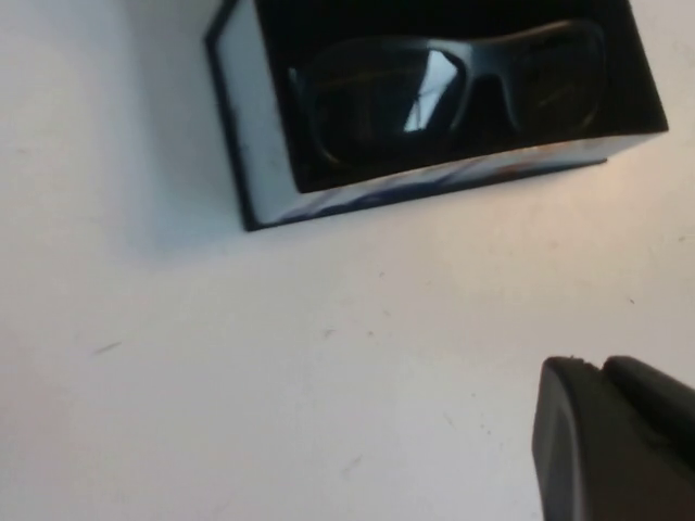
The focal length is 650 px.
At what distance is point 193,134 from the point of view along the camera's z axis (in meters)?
0.216

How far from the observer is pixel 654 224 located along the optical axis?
0.282 meters

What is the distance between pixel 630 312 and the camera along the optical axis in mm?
266

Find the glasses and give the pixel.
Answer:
(444, 88)

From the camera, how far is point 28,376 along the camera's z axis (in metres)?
0.183

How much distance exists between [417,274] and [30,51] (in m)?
0.142

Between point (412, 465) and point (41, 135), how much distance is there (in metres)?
0.155

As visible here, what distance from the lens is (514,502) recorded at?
0.229m

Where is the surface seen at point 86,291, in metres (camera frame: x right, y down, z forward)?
(-0.074, 0.006, 0.191)

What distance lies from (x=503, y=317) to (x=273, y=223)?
9.1cm

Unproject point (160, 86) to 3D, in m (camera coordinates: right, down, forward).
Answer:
(-0.060, -0.060, 0.216)

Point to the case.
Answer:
(252,151)

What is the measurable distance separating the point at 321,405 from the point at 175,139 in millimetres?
98

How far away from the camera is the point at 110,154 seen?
203mm

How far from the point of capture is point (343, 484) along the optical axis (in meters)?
0.209

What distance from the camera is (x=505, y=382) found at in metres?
0.237
